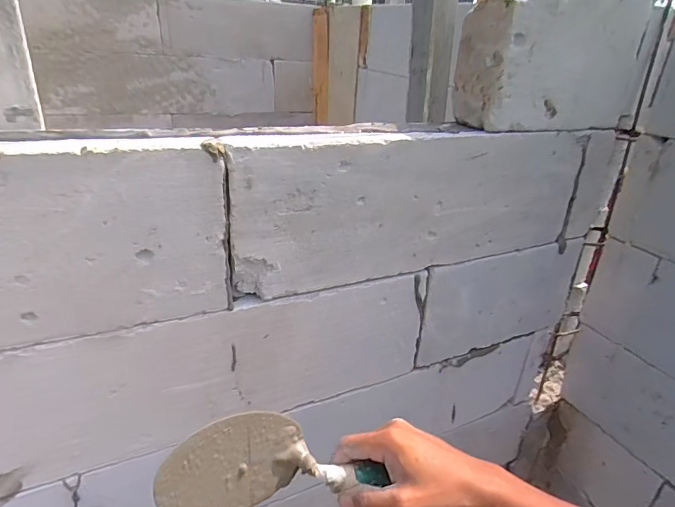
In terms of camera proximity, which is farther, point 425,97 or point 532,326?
point 532,326

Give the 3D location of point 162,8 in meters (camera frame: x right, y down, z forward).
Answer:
(-0.565, -0.792, 1.466)

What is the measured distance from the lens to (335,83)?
1736 mm

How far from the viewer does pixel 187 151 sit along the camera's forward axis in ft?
1.478

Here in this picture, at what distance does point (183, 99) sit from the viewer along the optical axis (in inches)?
63.45

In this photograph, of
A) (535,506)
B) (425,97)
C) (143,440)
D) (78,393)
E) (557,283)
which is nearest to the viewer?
(535,506)

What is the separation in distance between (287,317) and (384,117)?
1043mm

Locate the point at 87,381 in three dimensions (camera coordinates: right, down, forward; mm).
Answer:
(-281, 144, 513)

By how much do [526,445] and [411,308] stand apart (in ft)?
1.953

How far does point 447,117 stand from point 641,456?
75.6 cm

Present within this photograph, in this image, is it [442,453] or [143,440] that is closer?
[442,453]

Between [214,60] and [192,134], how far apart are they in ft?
4.158

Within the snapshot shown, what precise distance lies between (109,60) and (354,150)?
1316 millimetres

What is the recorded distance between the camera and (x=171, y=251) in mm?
485

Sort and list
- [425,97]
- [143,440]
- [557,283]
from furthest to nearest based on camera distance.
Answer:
[557,283] > [425,97] > [143,440]

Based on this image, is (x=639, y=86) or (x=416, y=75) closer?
(x=416, y=75)

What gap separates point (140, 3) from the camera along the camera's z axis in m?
1.435

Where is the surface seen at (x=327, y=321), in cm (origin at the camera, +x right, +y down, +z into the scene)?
(-1.4, 9.6, 62.9)

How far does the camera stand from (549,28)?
1.875 feet

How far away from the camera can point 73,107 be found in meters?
1.479

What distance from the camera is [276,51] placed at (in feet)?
5.439

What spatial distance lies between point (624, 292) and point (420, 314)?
50.5 centimetres

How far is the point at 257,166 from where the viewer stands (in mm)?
487
